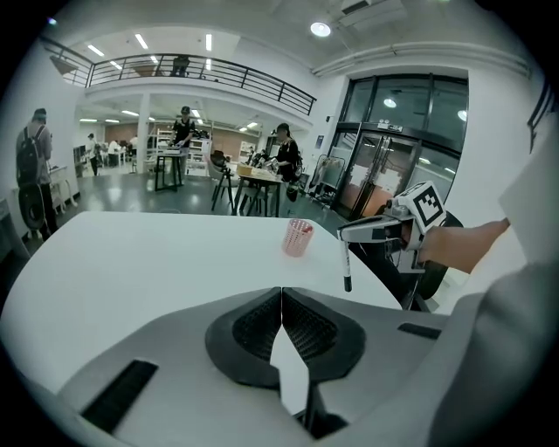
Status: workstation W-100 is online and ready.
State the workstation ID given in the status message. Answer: The workstation ID is W-100.
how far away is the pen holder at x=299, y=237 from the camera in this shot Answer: 1.3 feet.
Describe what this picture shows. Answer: A gripper's view over a white table with a pink cup-like container on it, while a hand at the right holds another gripper with a black-and-white square tag, and several people stand in the large room behind.
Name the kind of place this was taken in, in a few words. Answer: A large indoor workspace with a balcony
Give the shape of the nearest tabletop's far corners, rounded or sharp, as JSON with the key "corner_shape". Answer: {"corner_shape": "rounded"}
